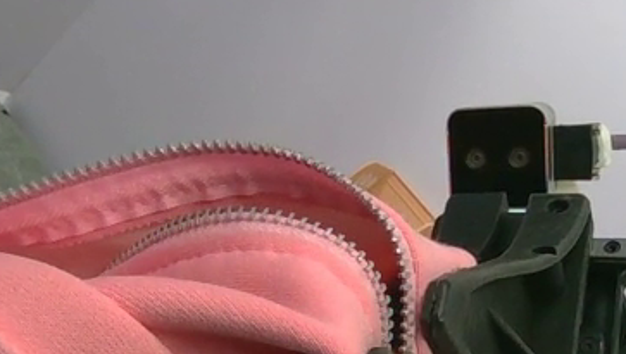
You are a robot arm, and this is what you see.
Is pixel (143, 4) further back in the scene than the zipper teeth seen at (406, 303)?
yes
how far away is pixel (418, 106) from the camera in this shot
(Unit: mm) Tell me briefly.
From the lens, pixel (418, 106) is about 780 millimetres away.
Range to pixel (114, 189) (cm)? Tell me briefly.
Pixel (114, 189) appears at a camera distance of 19.1 centimetres.
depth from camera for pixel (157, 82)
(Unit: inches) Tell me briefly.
The camera sees pixel (157, 82) at a depth of 34.4 inches.
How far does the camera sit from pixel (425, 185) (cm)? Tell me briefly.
Relative to the camera, pixel (425, 185) sits at a depth of 77.1 centimetres.
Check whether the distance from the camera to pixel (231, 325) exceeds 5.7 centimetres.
yes
